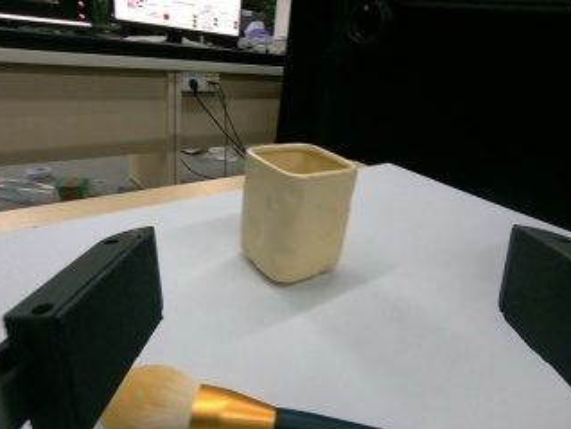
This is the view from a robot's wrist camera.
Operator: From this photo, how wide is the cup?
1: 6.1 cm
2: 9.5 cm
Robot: 2
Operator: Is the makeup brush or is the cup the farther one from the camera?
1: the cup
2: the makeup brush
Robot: 1
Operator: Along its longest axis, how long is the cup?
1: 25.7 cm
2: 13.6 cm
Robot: 2
